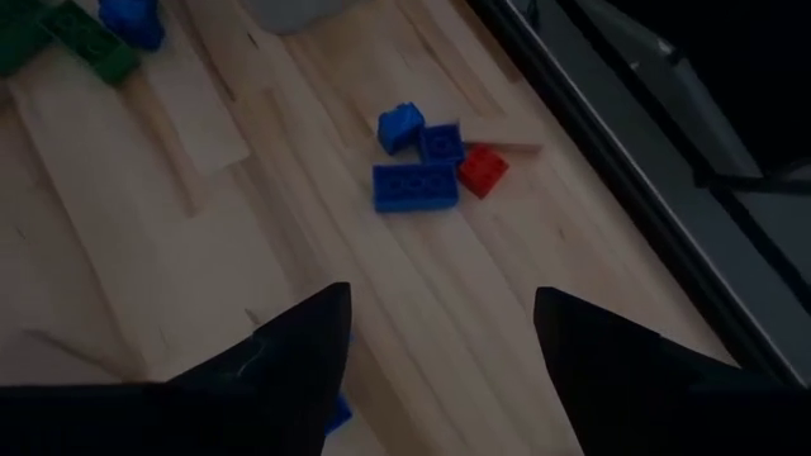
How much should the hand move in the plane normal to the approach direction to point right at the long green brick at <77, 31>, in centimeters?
To center the long green brick at <77, 31> on the tool axis, the gripper moves 26.7 centimeters to the left and 8.9 centimeters up.
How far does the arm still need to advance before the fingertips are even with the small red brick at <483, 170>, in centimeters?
I'd say 23.1 centimeters.
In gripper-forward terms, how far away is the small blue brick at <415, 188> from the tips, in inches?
8.3 inches from the fingertips.
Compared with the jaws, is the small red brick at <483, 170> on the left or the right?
Right, judging by the image.
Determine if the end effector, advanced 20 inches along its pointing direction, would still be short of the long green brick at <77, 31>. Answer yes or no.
No
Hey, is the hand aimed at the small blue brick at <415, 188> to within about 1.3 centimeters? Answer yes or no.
No
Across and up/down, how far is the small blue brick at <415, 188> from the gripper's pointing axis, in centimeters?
Go 0.6 centimeters to the left and 2.5 centimeters down.
